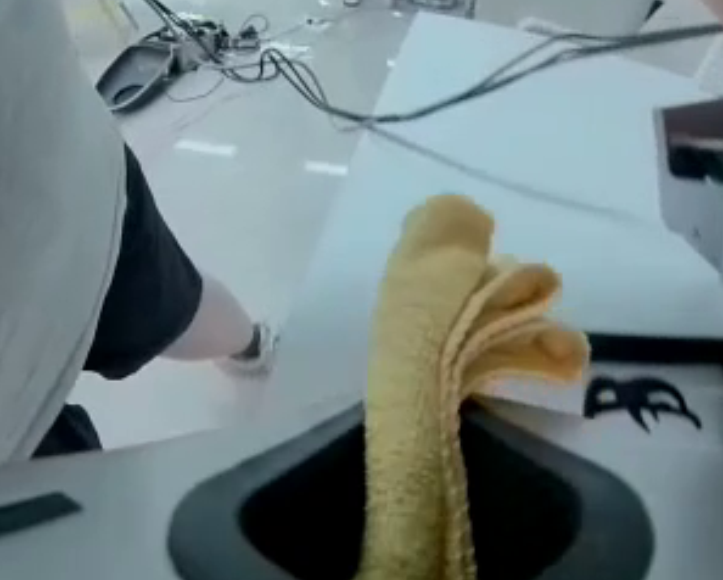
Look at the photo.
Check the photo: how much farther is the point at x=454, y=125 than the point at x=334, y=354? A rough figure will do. About 7 cm
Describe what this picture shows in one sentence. A folded yellow cloth sticks up in front of a dark opening near a white surface, with a person in dark shorts standing on the left and black cables running across the background.
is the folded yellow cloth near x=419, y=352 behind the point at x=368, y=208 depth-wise No
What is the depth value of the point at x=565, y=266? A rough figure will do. About 18 cm
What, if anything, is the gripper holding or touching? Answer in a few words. A folded yellow cloth
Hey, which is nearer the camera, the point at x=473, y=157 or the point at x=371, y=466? The point at x=371, y=466
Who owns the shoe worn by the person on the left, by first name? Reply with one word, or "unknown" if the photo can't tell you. Unknown
